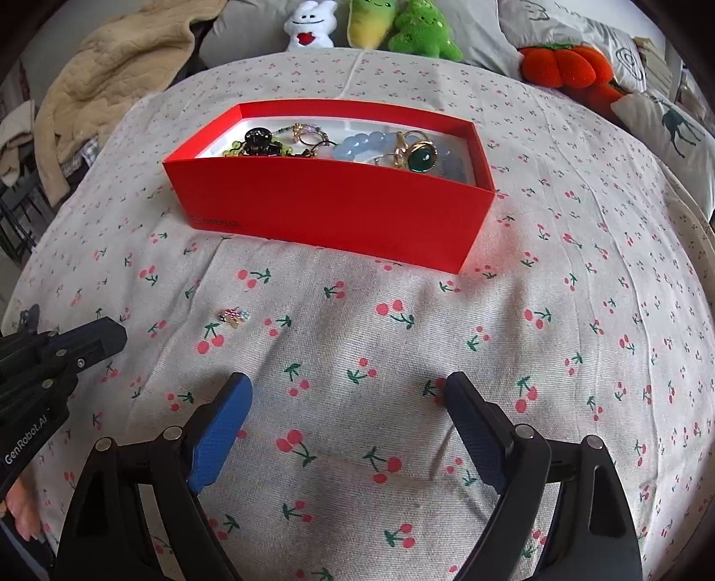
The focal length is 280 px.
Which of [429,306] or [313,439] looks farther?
[429,306]

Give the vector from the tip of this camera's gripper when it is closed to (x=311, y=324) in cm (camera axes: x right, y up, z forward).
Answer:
(-2.0, 2.6, 0.2)

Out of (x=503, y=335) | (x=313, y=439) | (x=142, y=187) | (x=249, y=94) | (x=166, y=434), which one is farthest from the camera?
(x=249, y=94)

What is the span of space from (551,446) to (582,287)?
0.404 ft

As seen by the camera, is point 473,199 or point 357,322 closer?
point 473,199

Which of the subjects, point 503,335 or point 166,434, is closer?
point 166,434

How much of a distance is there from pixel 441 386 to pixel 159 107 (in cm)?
69.4

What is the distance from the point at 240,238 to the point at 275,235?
0.022 metres

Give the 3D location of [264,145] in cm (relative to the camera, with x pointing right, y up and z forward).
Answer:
(-4.7, 8.6, 12.9)

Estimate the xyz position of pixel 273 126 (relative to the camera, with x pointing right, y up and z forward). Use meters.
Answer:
(-0.057, 0.132, 0.171)

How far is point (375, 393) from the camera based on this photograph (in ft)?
0.365

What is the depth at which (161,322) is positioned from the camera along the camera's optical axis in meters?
0.130

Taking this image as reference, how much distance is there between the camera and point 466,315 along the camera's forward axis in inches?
5.03

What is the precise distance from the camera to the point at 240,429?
0.329 ft

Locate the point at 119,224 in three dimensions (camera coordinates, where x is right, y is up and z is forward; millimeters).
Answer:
(-209, 70, 176)

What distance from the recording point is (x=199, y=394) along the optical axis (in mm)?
109

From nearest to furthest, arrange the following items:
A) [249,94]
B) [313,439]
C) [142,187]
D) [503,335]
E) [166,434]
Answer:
[166,434] < [313,439] < [503,335] < [142,187] < [249,94]

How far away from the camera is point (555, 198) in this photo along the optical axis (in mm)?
180

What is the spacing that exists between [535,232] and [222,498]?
0.757 ft

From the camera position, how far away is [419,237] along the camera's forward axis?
0.431 feet

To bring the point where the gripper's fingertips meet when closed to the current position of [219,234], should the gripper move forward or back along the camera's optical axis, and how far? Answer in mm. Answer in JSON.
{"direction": "forward", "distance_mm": 34}

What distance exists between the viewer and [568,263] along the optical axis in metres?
0.138

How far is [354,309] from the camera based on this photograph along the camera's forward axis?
0.134 m

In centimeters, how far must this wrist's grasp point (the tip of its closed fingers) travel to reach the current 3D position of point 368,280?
5.0

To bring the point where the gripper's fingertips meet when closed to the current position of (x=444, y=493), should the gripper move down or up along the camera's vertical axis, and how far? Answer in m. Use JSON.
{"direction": "down", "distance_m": 0.034}

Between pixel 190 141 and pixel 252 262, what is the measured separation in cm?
9.7

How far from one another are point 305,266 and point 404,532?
135 mm
